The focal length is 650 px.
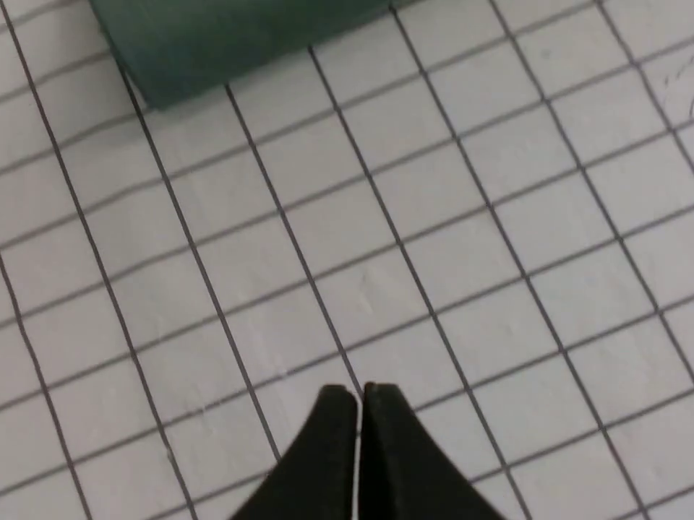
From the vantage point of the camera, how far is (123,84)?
342mm

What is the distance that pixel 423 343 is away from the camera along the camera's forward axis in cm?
30.8

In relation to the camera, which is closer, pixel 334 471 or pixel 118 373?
pixel 334 471

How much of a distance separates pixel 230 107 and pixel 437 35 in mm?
112

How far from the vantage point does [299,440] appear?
0.09 meters

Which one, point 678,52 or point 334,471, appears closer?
point 334,471

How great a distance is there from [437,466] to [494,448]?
0.23 metres

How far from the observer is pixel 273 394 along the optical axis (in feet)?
1.01

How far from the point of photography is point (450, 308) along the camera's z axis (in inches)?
12.23

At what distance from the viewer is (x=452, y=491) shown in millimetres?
80

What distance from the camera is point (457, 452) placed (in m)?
0.30

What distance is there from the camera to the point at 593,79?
326 millimetres

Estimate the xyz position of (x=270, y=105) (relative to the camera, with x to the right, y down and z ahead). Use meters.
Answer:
(-0.039, -0.079, 0.335)

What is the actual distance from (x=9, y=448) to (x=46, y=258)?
3.67 inches

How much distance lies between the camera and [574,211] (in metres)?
0.32

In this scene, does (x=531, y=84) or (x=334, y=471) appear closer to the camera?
(x=334, y=471)

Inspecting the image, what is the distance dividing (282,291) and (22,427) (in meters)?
0.14

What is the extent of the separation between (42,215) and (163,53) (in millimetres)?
104

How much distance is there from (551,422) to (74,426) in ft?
0.74

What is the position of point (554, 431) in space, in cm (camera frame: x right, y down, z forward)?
(9.5, 7.8, 29.8)

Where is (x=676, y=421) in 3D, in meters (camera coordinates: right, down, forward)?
(0.148, 0.073, 0.296)
